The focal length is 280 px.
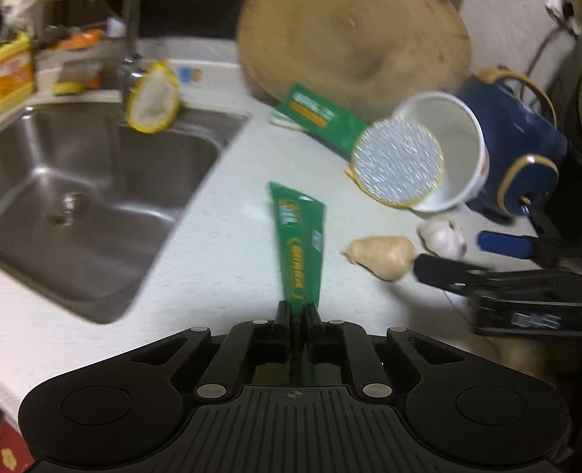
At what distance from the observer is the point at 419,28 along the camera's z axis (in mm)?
328

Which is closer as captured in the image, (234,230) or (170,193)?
(234,230)

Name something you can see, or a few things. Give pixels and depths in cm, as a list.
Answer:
- pale speckled countertop (225, 174): 30.4 cm
- stainless steel sink (79, 204): 50.0 cm

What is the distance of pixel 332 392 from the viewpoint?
0.06 m

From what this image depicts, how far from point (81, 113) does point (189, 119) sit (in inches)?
11.36

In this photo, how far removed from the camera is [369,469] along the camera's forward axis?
0.04m

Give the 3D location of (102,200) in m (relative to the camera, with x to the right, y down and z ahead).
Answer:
(-0.413, -0.079, 0.510)

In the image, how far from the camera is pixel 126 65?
35.8cm

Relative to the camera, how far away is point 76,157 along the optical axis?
1.650 ft

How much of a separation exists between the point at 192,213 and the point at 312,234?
0.12m

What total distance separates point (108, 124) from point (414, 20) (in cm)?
59.2

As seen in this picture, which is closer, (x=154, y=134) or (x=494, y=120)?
(x=494, y=120)

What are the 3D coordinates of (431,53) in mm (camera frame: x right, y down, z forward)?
(227, -300, 345)

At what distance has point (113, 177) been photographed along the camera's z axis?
0.51 metres

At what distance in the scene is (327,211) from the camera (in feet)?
0.95

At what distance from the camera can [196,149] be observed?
0.42 metres

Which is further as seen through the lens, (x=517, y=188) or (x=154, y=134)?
(x=154, y=134)

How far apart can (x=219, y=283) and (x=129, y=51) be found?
442 mm
